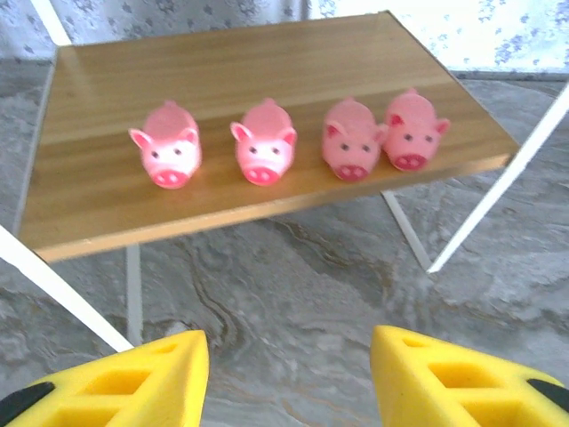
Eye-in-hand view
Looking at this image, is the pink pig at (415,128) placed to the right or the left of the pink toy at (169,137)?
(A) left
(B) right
B
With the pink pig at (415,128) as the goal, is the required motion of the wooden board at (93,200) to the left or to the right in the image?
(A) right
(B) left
A
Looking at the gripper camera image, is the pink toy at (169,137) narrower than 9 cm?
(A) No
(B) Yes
B
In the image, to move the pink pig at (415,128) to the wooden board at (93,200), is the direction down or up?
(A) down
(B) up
A
